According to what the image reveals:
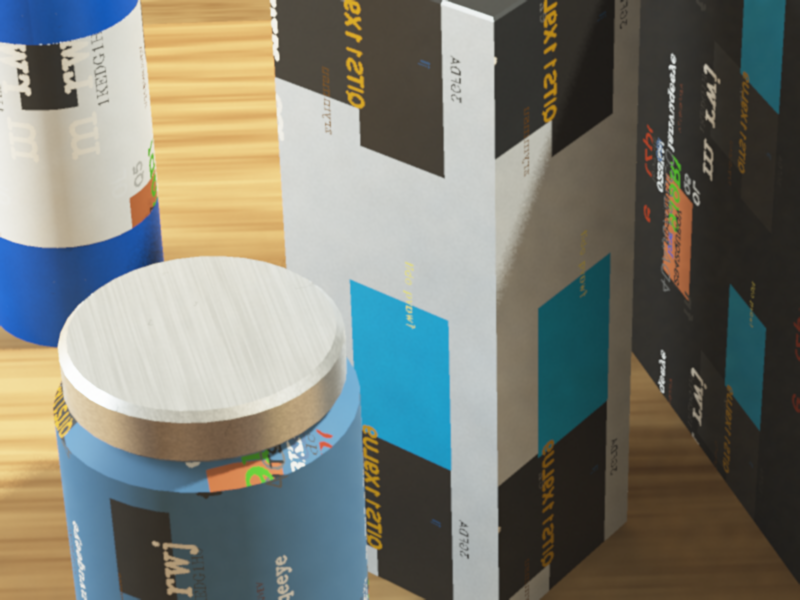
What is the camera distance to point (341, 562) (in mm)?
664

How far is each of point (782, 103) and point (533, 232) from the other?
3.11 inches

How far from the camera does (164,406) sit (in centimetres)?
62.3

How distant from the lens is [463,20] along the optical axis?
669mm

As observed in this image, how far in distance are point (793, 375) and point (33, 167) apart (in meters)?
0.258

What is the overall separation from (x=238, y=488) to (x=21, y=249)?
27.4cm

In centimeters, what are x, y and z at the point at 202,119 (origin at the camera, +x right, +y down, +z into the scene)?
(-7.5, -6.9, 102.4)

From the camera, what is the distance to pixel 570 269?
0.735 metres

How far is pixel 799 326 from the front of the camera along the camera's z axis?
750 mm

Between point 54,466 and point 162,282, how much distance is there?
19.6cm

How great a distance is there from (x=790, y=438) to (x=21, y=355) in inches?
10.63

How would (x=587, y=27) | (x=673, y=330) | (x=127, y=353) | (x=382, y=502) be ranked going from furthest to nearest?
1. (x=673, y=330)
2. (x=382, y=502)
3. (x=587, y=27)
4. (x=127, y=353)

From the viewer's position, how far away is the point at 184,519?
0.633 m

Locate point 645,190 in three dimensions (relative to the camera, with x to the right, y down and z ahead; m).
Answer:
(0.077, -0.034, 0.846)

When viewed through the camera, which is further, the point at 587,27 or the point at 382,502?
the point at 382,502

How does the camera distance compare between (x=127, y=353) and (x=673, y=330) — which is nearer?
(x=127, y=353)

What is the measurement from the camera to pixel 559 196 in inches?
28.24

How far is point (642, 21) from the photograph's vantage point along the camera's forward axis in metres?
0.818

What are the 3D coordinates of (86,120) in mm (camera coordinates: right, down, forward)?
(-99, -57, 855)

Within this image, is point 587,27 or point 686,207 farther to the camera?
point 686,207

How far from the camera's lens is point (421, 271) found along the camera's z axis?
72.2 cm

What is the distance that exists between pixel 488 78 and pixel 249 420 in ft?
0.368

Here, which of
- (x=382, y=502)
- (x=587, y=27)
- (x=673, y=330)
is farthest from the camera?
(x=673, y=330)
